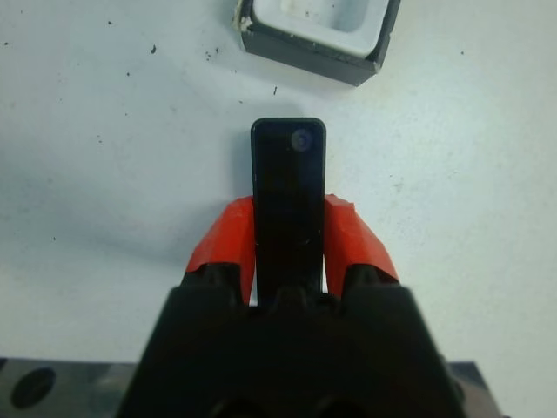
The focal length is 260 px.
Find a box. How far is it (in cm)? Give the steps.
Pixel: (315, 36)
Edges: (242, 43), (388, 43)
Apparent size = 388 − 242 = 146 px
Actual size ≈ 5.1 cm
Distance from the camera = focal length × actual size / apparent size = 260 × 5.1 / 146 = 9.1 cm
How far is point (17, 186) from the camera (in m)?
0.10
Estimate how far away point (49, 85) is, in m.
0.10
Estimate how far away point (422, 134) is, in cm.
11.9
